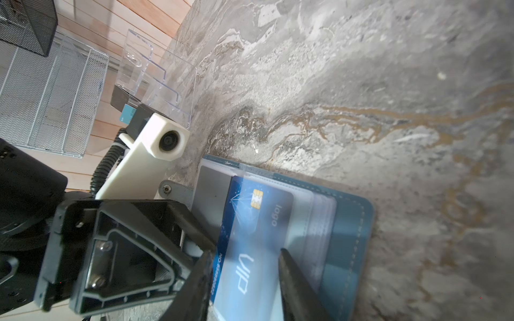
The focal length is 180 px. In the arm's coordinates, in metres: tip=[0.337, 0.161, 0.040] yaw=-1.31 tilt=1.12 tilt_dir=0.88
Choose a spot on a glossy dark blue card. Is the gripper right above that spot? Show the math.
Glossy dark blue card: at (250, 236)
Where the gripper would land: (264, 255)
Error right in the image: about -0.011 m
Error up in the image: about 0.010 m
Image right, in the arm's axes = (cos(yaw), sin(yaw)) = (cos(-1.31), sin(-1.31)) = (0.258, -0.966)
Image up, in the arm's axes = (-sin(yaw), cos(yaw)) = (0.966, 0.258)
Move = error right * image right + error up * image up = -0.011 * (0.258, -0.966) + 0.010 * (0.966, 0.258) = (0.007, 0.013) m
Target = tip + move = (0.337, 0.161) + (0.007, 0.013) = (0.344, 0.174) m
Length of the move = sqrt(0.007^2 + 0.013^2) = 0.015 m
Lined up (within 0.02 m)? 0.015 < 0.02, so yes
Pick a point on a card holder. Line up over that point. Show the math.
Card holder: at (350, 236)
Where the gripper would land: (264, 255)
Error right in the image: about 0.047 m
Error up in the image: about 0.011 m
Image right, in the arm's axes = (cos(yaw), sin(yaw)) = (cos(-1.31), sin(-1.31)) = (0.258, -0.966)
Image up, in the arm's axes = (-sin(yaw), cos(yaw)) = (0.966, 0.258)
Move = error right * image right + error up * image up = 0.047 * (0.258, -0.966) + 0.011 * (0.966, 0.258) = (0.023, -0.043) m
Target = tip + move = (0.337, 0.161) + (0.023, -0.043) = (0.360, 0.118) m
Length of the move = sqrt(0.023^2 + (-0.043)^2) = 0.049 m
Lined up before the move (within 0.02 m)? 0.049 >= 0.02, so no
